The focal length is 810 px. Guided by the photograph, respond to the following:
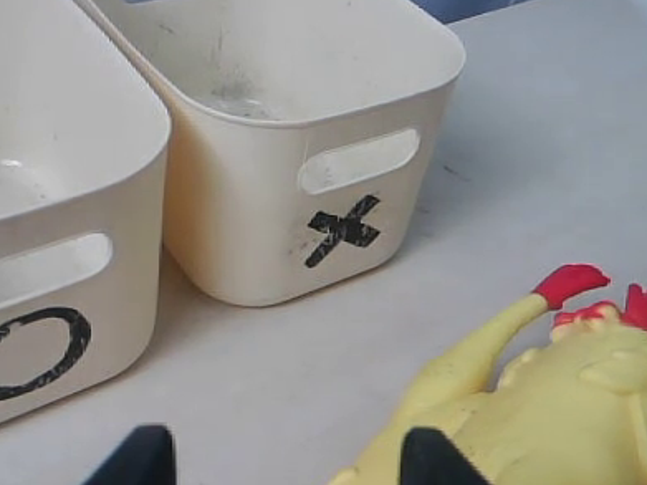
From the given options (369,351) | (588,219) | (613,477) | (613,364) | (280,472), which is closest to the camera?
(613,477)

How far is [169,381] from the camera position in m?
0.449

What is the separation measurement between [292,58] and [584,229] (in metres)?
0.255

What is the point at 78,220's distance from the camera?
1.125 ft

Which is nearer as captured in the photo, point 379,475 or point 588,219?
point 379,475

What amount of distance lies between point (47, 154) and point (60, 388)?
0.203 metres

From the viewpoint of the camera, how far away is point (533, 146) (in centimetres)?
68.4

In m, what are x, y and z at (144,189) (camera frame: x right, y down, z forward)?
(-0.080, -0.024, 0.363)

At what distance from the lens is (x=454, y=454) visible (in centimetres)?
10.5

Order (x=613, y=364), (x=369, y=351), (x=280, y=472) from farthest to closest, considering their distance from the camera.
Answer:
(x=369, y=351), (x=280, y=472), (x=613, y=364)

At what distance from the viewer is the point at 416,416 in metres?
0.370

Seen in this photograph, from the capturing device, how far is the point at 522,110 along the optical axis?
0.726 meters

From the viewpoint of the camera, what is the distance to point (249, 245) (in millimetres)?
458

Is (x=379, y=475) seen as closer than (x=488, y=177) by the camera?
Yes

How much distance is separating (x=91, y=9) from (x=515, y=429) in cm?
34.8

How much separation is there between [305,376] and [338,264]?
7.9 cm

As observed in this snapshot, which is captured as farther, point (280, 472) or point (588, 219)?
point (588, 219)

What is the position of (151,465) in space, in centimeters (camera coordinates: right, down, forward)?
(-2.1, 2.8, 10.0)

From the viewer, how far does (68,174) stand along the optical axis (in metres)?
0.539

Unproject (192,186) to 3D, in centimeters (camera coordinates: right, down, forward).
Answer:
(-7.2, -3.1, 44.6)

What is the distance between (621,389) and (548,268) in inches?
11.38

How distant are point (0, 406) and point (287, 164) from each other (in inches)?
7.36

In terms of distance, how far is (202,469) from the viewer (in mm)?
409
